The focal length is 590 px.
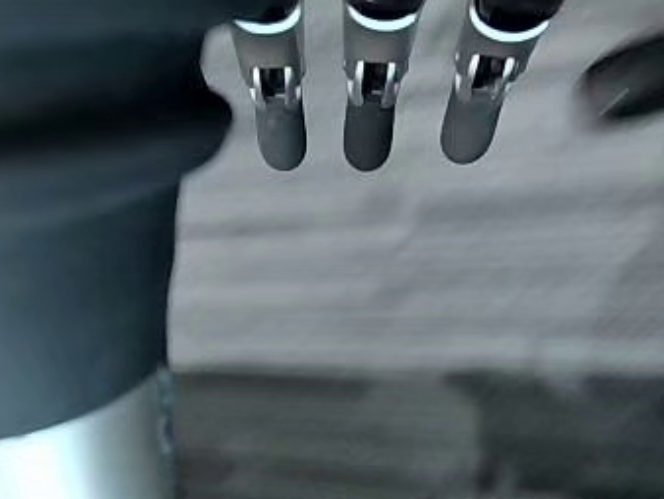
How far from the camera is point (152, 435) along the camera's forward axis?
9.7cm

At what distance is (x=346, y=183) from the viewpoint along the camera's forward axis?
611 mm

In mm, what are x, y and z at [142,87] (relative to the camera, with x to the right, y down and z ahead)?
(-20, -17, 65)

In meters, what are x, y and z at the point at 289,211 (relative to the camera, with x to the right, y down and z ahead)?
(-0.045, -0.040, 0.641)

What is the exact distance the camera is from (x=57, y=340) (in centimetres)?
7.7

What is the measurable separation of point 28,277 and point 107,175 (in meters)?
0.017

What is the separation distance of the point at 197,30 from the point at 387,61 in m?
0.099

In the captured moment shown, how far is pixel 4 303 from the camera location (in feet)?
0.234

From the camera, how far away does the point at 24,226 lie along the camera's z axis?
2.57 inches

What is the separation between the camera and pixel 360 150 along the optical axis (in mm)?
182

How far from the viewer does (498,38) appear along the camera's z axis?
0.129 metres

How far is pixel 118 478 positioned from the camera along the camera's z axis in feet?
0.307

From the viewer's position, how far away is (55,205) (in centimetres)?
6.4

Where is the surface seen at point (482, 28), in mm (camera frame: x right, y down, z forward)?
(31, -46, 128)

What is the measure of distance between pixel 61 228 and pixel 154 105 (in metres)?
0.018
